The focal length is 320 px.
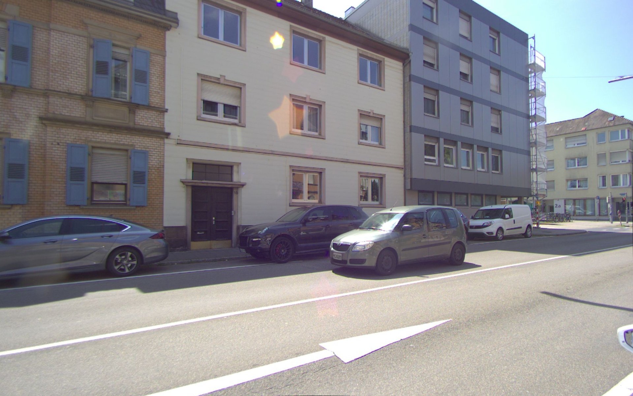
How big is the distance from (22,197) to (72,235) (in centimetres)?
417

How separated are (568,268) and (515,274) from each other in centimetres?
198

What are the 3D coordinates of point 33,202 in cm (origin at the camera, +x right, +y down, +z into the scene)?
(-849, 6, 965)

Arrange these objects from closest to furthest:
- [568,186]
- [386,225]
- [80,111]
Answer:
[386,225] < [80,111] < [568,186]

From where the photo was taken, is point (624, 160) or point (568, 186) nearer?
point (624, 160)

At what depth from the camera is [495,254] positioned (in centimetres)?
1019

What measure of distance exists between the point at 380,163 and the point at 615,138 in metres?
44.7

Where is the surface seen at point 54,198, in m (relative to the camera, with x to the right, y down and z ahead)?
(-8.00, -0.05, 9.82)

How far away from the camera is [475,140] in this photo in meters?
21.6

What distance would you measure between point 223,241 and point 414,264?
7585 millimetres

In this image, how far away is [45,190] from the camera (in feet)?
31.9

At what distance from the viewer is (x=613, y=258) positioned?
933 cm

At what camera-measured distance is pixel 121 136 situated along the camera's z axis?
10846 mm

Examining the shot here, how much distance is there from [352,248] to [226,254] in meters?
4.90

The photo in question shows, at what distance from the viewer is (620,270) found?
25.0 ft

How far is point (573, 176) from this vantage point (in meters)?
46.8

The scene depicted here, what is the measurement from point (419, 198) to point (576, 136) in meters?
42.4

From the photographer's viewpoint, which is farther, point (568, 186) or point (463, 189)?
point (568, 186)

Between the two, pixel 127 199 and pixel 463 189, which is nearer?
pixel 127 199

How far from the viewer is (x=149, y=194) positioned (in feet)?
36.7

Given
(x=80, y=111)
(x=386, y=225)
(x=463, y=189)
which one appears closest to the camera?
(x=386, y=225)

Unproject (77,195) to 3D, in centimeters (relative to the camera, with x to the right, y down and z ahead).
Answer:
(-749, -15, 1007)

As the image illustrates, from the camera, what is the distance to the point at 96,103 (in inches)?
413
